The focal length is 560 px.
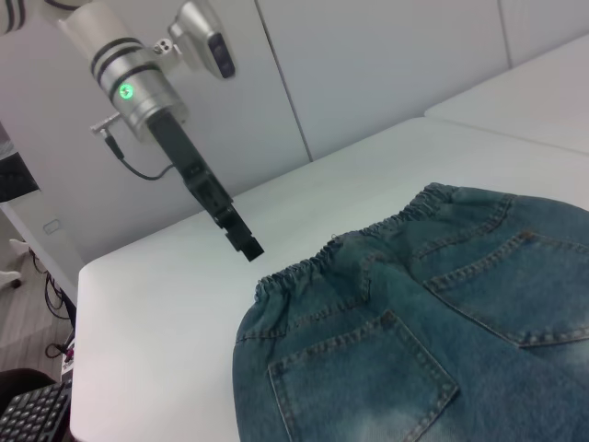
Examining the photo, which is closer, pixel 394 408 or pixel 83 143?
pixel 394 408

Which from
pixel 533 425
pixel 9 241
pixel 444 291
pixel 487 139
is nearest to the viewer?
pixel 533 425

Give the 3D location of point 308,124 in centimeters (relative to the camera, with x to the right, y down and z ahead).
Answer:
(1.3, -15.8, 89.8)

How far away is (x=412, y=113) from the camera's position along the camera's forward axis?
0.962 metres

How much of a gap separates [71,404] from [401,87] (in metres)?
0.685

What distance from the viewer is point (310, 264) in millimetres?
532

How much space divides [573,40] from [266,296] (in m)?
0.846

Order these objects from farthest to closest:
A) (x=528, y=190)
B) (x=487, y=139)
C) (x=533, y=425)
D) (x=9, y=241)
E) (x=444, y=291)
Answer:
(x=9, y=241) → (x=487, y=139) → (x=528, y=190) → (x=444, y=291) → (x=533, y=425)

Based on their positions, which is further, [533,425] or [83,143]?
[83,143]

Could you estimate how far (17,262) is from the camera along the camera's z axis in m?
3.106

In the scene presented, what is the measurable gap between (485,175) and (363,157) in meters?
0.237

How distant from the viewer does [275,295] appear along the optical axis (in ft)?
1.655

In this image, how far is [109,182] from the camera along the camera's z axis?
83.3 centimetres

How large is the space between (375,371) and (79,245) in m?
0.604

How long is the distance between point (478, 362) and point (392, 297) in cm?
9.7

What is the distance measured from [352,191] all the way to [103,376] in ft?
1.279

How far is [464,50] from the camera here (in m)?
0.951

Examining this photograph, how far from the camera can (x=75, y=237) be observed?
0.848 m

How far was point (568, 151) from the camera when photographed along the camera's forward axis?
2.135 feet

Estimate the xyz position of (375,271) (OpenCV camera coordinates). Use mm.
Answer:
(64, 41, 476)

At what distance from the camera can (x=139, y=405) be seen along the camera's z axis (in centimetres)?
49.0

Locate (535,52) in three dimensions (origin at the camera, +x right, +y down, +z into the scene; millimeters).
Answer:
(419, -305, 1004)

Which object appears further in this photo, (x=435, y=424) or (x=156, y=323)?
(x=156, y=323)
